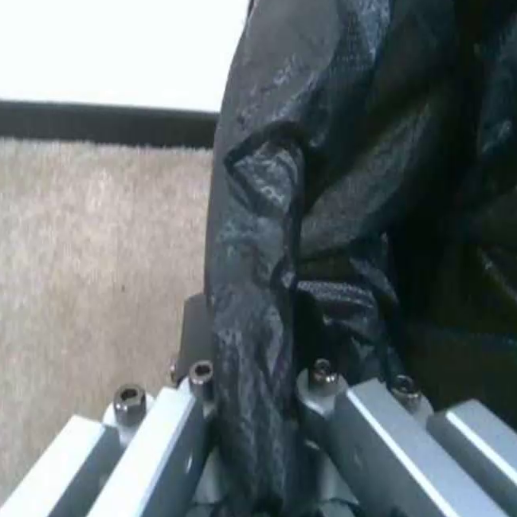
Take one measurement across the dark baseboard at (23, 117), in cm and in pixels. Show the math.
Physical span ≈ 4.8 cm
Edge pixels: (22, 137), (24, 102)
Span in the image = √((24 − 22)² + (137 − 102)²) = 35 px
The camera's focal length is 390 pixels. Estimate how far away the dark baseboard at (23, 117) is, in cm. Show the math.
Depth = focal length × physical span ÷ span in the image = 390 × 4.8 ÷ 35 = 53.5 cm
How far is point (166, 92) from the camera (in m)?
0.561
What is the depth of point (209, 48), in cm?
51.6
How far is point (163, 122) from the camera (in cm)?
59.5
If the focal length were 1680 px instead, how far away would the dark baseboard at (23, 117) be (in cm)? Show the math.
Depth = focal length × physical span ÷ span in the image = 1680 × 4.8 ÷ 35 = 230.4 cm
